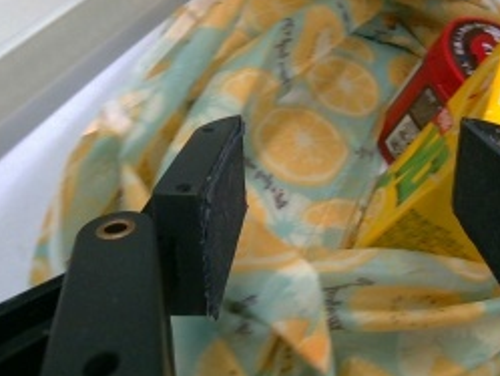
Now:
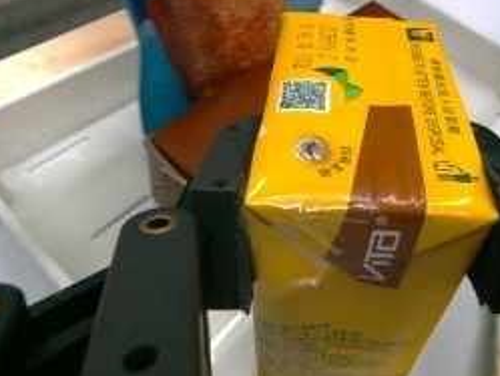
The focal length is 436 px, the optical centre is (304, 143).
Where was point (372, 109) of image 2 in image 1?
moved
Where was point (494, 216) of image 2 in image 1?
moved
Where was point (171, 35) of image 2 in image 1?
out of view
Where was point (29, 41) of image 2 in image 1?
out of view
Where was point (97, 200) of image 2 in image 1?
out of view
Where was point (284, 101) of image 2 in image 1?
moved
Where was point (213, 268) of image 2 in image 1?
on the gripper
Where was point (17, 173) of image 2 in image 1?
out of view
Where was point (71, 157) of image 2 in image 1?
out of view
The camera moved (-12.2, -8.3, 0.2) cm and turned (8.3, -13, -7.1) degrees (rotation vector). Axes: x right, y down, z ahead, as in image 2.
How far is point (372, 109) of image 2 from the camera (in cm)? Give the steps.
Match in image 1: it moved, so can't triangulate
Estimated depth ~ 8.7 cm
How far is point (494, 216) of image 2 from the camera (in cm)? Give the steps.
Match in image 1: it moved, so can't triangulate
Estimated depth ~ 7.3 cm
